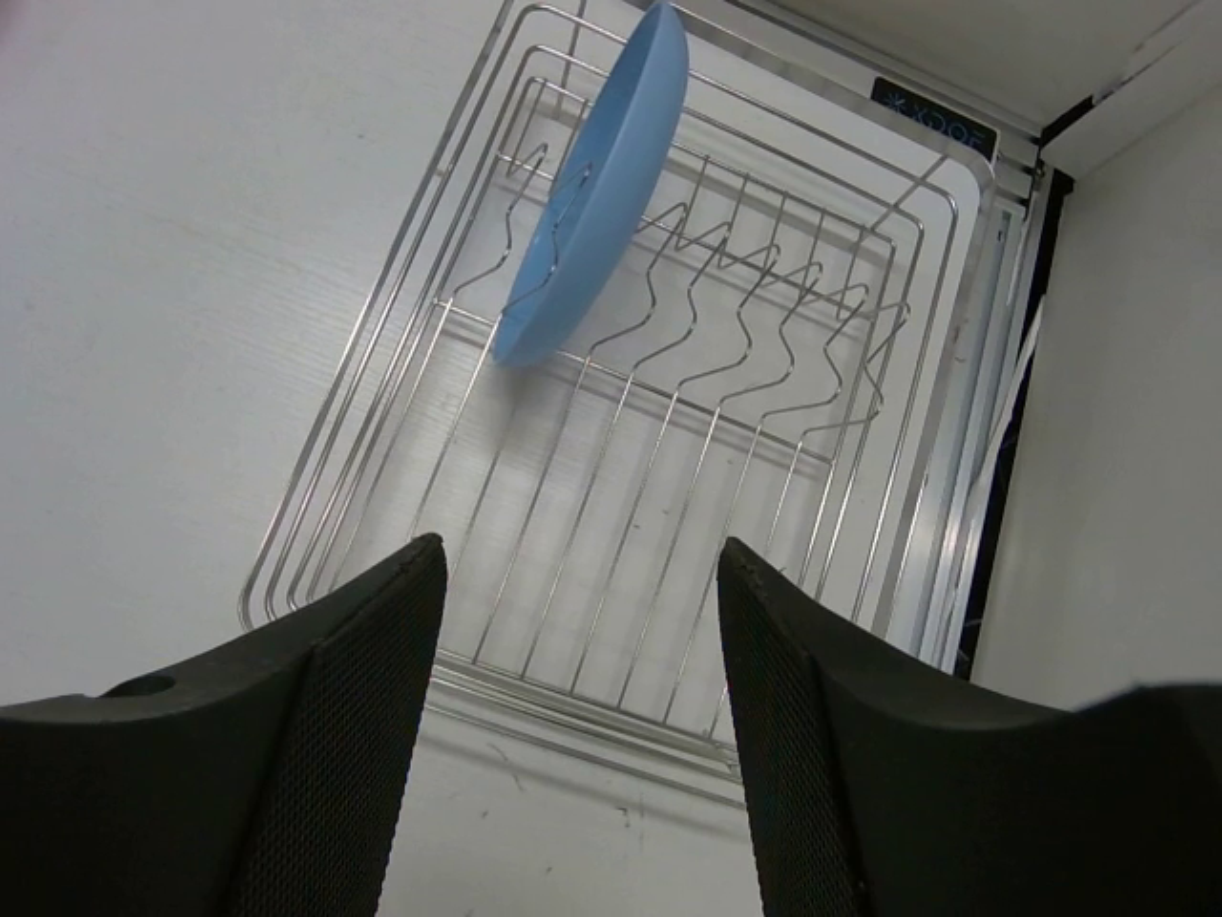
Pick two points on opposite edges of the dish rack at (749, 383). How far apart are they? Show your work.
Real span ≈ 50.5 cm
Edges: (511, 732), (794, 68)
Apparent span = √((794 − 511)² + (732 − 68)²) = 722 px
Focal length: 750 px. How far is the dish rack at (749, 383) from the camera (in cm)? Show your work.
Distance = focal length × real span ÷ apparent span = 750 × 50.5 ÷ 722 = 52.5 cm
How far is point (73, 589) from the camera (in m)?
0.417
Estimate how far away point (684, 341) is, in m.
0.502
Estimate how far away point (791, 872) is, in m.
0.089
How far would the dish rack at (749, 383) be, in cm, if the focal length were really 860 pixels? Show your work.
Distance = focal length × real span ÷ apparent span = 860 × 50.5 ÷ 722 = 60.2 cm
